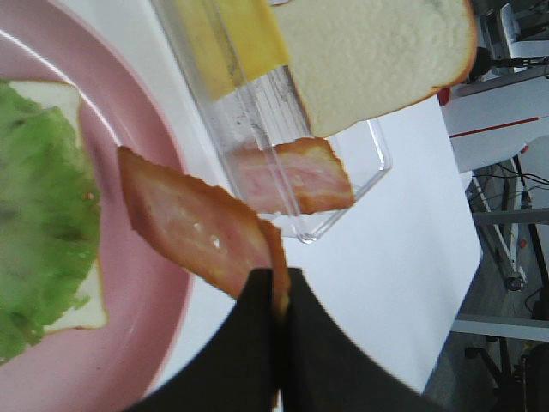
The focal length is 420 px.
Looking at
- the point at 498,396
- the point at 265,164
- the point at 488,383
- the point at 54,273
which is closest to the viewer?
the point at 54,273

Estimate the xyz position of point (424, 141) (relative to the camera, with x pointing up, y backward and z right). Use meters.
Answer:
(0.057, -0.530, 0.188)

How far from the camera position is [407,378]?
0.423 m

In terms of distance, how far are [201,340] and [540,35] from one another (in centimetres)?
279.1

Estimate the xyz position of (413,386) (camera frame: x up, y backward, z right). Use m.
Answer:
(-0.201, -0.431, 0.142)

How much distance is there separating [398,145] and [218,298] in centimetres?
29.8

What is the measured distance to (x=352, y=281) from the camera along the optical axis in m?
0.376

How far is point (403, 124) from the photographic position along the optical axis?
0.492 meters

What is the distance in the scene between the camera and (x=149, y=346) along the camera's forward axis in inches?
7.93

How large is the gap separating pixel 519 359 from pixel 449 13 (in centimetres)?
263.0

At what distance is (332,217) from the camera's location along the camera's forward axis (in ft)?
0.902

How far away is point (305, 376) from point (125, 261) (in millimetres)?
165

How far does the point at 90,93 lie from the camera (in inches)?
8.03

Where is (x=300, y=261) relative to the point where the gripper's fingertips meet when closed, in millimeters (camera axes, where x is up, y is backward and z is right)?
(-26, -208, 22)

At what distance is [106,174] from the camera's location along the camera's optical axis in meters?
0.210

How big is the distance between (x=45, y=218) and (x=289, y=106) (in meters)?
0.213

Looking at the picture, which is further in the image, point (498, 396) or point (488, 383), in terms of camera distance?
point (488, 383)

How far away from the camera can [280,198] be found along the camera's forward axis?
0.255 metres

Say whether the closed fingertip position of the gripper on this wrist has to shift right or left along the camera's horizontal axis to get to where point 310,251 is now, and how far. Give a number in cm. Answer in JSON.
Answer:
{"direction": "right", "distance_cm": 3.0}

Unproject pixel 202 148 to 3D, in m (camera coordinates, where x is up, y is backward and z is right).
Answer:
(0.025, -0.274, -0.045)

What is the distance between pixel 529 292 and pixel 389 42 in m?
3.472

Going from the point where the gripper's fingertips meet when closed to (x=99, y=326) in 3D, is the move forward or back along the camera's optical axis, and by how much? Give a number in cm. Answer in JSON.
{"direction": "forward", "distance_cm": 6.6}

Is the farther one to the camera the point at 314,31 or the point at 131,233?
the point at 314,31

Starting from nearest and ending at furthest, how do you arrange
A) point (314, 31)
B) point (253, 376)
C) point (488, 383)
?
1. point (253, 376)
2. point (314, 31)
3. point (488, 383)

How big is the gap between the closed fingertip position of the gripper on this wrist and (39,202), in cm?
10.7

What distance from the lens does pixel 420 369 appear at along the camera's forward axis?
17.51 inches

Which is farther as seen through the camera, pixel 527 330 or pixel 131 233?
pixel 527 330
